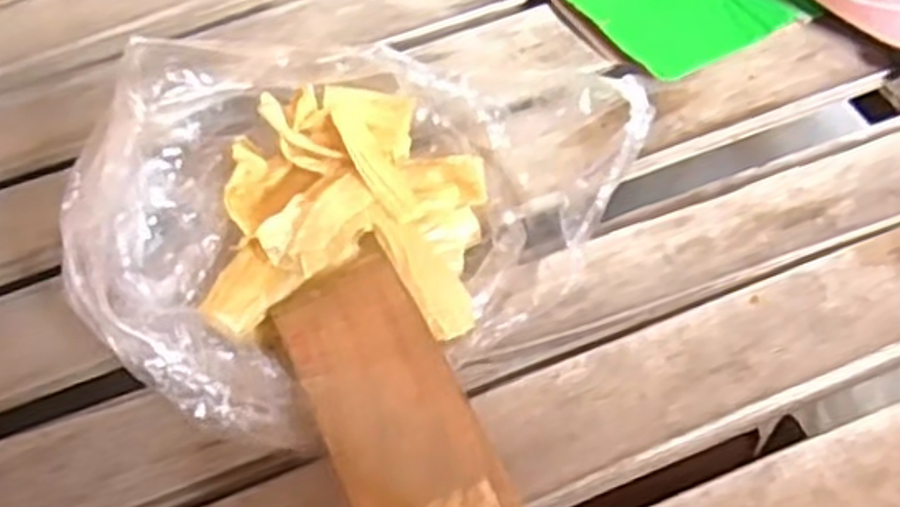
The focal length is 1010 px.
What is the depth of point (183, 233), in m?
0.413
